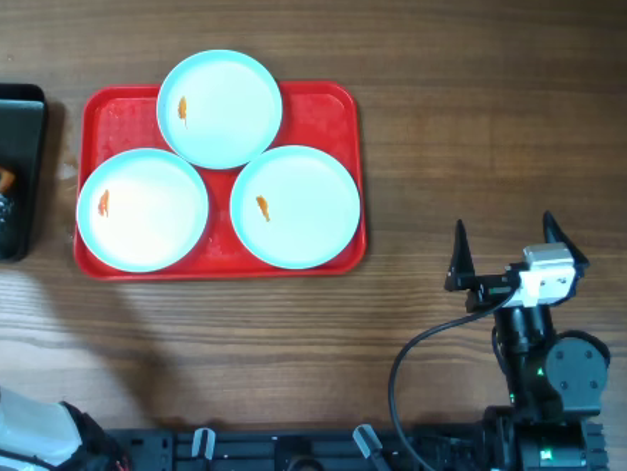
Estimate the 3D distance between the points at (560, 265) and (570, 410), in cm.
18.8
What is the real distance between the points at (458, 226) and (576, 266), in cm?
12.8
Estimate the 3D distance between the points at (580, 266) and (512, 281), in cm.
7.8
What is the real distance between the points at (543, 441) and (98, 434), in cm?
46.5
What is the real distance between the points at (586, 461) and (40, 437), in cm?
52.0
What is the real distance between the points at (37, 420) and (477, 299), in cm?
45.9
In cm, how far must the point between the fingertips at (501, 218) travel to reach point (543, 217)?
4.8
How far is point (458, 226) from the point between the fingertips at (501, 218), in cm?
5.4
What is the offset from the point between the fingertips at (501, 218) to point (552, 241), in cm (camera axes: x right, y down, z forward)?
5.7, 2.6, -0.5
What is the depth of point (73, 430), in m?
0.68
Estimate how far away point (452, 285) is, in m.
0.71
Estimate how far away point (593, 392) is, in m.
0.58
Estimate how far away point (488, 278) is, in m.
0.69
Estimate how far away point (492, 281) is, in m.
0.69
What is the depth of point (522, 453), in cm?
63.3
